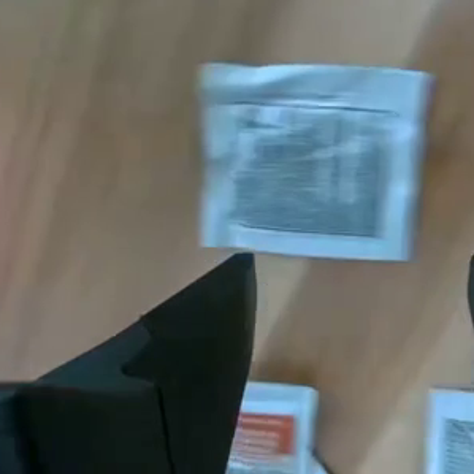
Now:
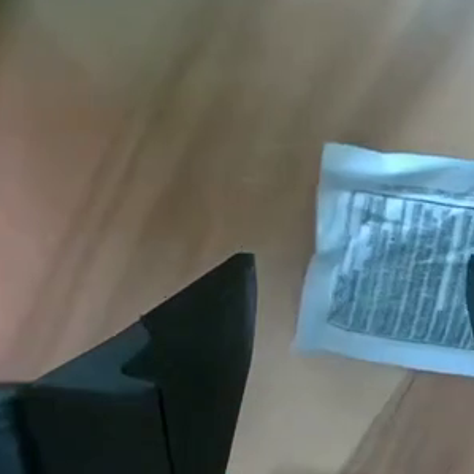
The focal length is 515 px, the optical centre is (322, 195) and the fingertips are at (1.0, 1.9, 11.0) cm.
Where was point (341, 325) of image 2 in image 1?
[241, 222]
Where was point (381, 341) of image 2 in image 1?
[279, 234]
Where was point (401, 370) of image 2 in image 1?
[301, 258]
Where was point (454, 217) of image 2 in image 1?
[325, 118]
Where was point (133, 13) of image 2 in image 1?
out of view
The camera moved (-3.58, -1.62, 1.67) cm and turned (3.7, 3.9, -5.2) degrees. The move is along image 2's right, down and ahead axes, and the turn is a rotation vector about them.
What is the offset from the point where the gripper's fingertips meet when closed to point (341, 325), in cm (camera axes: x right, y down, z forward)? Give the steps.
In image 1: (241, 222)
Lens distortion: small
With the camera's turn undone = (241, 222) rotated by (-3.7, -3.9, 5.2) degrees = (200, 247)
Parallax in x = 200 - 341 = -141 px
Pixels from centre = 200 - 322 = -122 px
Depth = (focal length * move right - pixels from centre * move ahead) / parallax = (515 * (-3.58) - (-122) * 1.67) / (-141) = (-1843.7 - (-203.74)) / (-141) = -1639.96 / (-141) = 11.6 cm
Right of the camera = (x - centre x) * depth / focal length = (341 - 322) * 11.6 / 515 = 0.4 cm
Down from the camera = (y - centre y) * depth / focal length = (325 - 195) * 11.6 / 515 = 2.9 cm
Offset = (right, down, depth) - fingertips = (0.4, 2.9, 11.6) - (1.0, 1.9, 11.0) = (-0.6, 1.0, 0.6) cm
Between the fingers? maybe
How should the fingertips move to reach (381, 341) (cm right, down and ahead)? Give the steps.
In image 1: (279, 234)
Lens distortion: small
With the camera's turn undone = (279, 234) rotated by (-3.7, -3.9, 5.2) degrees = (238, 262)
Parallax in x = 238 - 381 = -143 px
Pixels from centre = 238 - 322 = -84 px
Depth = (focal length * move right - pixels from centre * move ahead) / parallax = (515 * (-3.58) - (-84) * 1.67) / (-143) = (-1843.7 - (-140.28)) / (-143) = -1703.42 / (-143) = 11.9 cm
Right of the camera = (x - centre x) * depth / focal length = (381 - 322) * 11.9 / 515 = 1.4 cm
Down from the camera = (y - centre y) * depth / focal length = (341 - 195) * 11.9 / 515 = 3.4 cm
Offset = (right, down, depth) - fingertips = (1.4, 3.4, 11.9) - (1.0, 1.9, 11.0) = (0.4, 1.5, 0.9) cm
Between the fingers? maybe
